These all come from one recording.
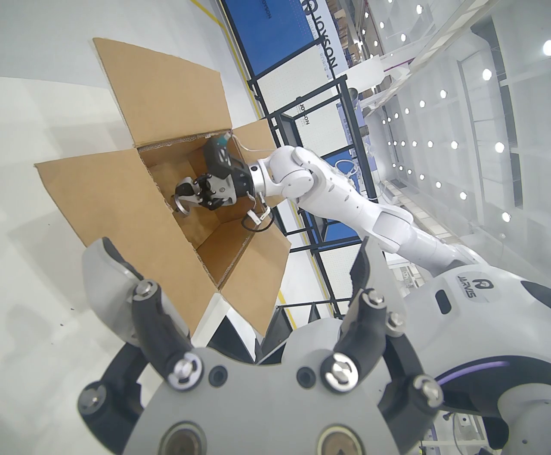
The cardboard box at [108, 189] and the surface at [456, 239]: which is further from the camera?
surface at [456, 239]
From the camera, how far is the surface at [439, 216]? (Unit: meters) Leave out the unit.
4.72
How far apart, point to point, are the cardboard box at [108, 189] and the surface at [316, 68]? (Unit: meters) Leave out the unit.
3.34
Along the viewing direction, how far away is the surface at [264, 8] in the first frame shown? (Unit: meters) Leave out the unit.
2.55
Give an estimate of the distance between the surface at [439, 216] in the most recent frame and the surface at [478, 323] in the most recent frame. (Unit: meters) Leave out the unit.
5.84
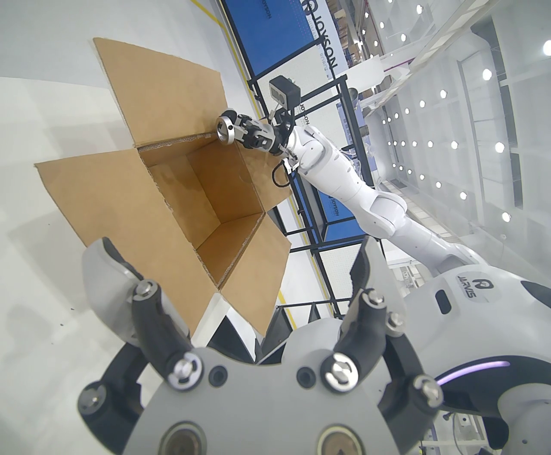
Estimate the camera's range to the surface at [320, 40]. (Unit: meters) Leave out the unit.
2.53
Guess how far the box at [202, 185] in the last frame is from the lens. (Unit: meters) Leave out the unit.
0.59
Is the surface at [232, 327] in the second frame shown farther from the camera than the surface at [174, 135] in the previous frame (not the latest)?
yes
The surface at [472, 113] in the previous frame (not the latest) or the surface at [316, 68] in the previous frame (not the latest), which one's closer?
surface at [316, 68] in the previous frame (not the latest)
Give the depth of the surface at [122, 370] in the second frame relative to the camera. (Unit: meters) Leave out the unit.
0.07
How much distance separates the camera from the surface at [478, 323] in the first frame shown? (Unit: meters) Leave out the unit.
0.33
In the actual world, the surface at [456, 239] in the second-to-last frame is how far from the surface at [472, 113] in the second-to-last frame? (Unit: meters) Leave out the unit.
2.45
